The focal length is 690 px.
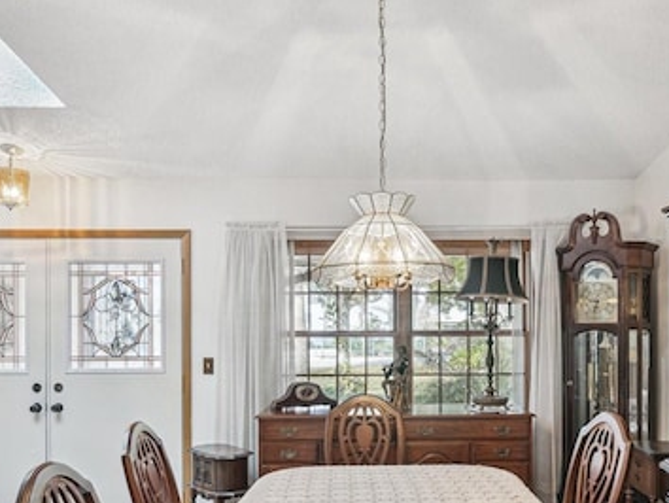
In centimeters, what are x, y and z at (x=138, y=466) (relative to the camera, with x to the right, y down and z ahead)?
(-62, 68, 218)

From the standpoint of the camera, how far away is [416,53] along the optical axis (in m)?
3.37

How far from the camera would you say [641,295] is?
3931mm

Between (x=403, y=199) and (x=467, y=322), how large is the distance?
7.88ft

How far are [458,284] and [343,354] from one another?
946 millimetres

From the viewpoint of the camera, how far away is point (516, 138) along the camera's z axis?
409cm

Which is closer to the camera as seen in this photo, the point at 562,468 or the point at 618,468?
the point at 618,468

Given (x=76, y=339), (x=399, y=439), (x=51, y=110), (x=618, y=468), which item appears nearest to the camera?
(x=618, y=468)

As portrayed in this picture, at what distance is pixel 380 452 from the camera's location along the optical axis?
327 centimetres

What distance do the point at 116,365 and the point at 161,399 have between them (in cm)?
38

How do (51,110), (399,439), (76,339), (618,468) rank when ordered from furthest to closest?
(76,339) > (51,110) > (399,439) > (618,468)

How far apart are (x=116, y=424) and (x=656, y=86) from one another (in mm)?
3834

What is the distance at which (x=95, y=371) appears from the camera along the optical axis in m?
4.66

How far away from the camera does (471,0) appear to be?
293 centimetres

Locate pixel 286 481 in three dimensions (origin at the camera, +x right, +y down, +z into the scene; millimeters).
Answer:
(-189, 909, 2657)

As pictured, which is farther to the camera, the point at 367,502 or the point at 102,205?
the point at 102,205

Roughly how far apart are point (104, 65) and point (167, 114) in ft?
1.65

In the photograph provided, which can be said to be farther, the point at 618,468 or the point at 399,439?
the point at 399,439

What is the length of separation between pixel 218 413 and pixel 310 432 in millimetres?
764

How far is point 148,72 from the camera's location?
3.59m

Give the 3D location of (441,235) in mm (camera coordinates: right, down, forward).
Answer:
(721, -101, 4588)

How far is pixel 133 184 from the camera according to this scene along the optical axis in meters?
4.78

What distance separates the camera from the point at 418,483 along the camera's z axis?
2.55 metres
